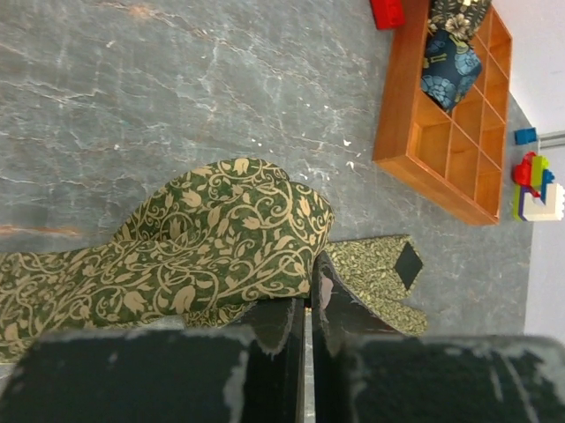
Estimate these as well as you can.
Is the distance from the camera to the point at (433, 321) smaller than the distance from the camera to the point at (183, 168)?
Nope.
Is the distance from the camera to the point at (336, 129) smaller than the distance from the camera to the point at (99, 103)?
Nope.
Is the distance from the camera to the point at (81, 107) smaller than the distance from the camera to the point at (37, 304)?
Nope.
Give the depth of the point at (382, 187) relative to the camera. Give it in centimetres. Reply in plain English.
About 45.9cm.
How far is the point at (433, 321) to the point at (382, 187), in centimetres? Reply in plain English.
Approximately 21.3cm.
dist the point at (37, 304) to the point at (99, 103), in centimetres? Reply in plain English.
It's about 17.0cm.
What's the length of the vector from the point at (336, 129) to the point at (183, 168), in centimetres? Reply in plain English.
About 18.3cm.
